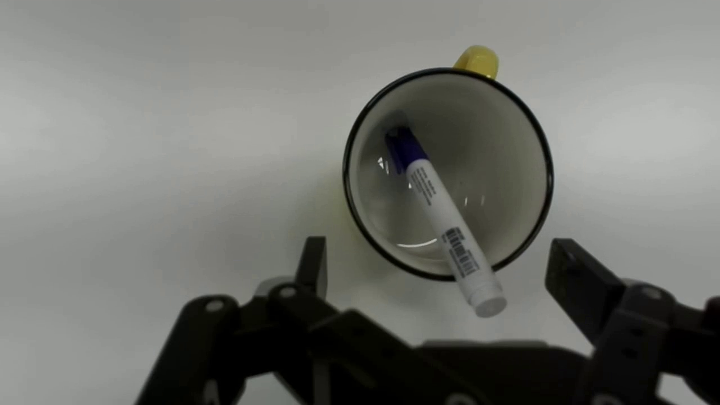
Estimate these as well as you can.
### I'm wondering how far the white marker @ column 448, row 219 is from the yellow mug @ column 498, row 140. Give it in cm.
They're about 5.4 centimeters apart.

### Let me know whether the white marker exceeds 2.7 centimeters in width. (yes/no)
no

